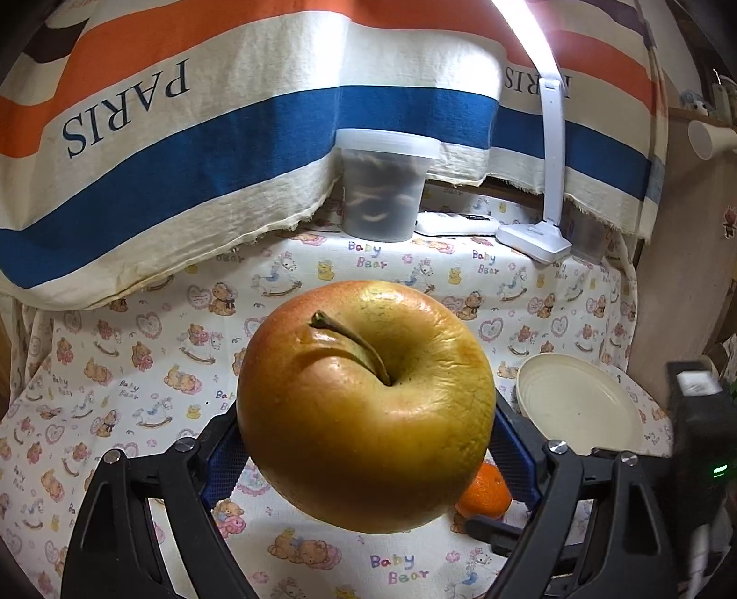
1. Distance from the cloth @ (x=135, y=368) to the apple @ (x=364, y=406) (inches)? Tell me briefly.
Estimated: 12.7 inches.
2. How far apart, point to point, are point (x=165, y=231) and point (x=542, y=462) (inches)? Tell me briefly.
About 10.2 inches apart.
3. What's the range from the camera to the apple @ (x=364, y=406) (inches)? Tell me briefly.
Somewhere near 2.5 inches.
4. Find the depth of the cloth @ (x=135, y=368). Answer in inches. Answer in a sentence.
That's 9.5 inches.
5. is point (x=527, y=367) further away than 9 inches from cam
Yep
